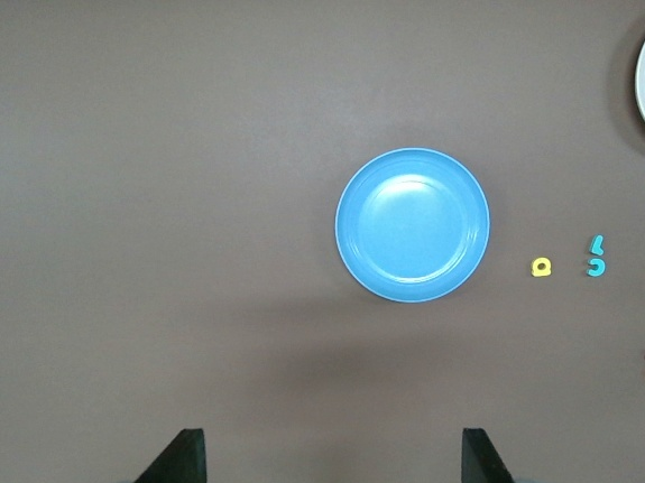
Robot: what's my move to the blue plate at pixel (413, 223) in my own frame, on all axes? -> 76 mm right, then 92 mm up, then 415 mm forward.
